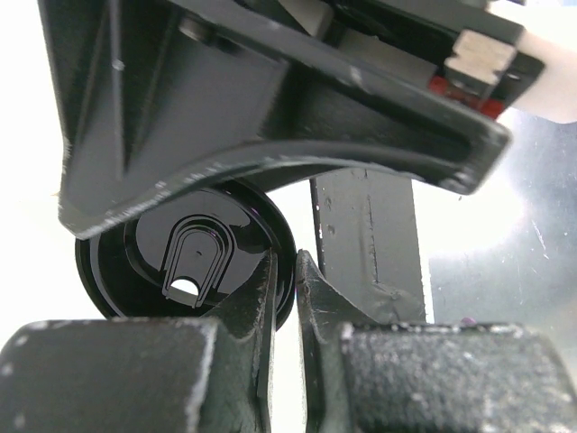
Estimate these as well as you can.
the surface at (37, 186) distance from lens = 0.295 m
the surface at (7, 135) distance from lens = 0.291 m
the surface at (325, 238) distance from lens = 0.370 m
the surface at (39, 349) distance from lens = 0.032 m
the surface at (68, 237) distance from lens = 0.300 m
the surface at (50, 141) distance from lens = 0.300 m
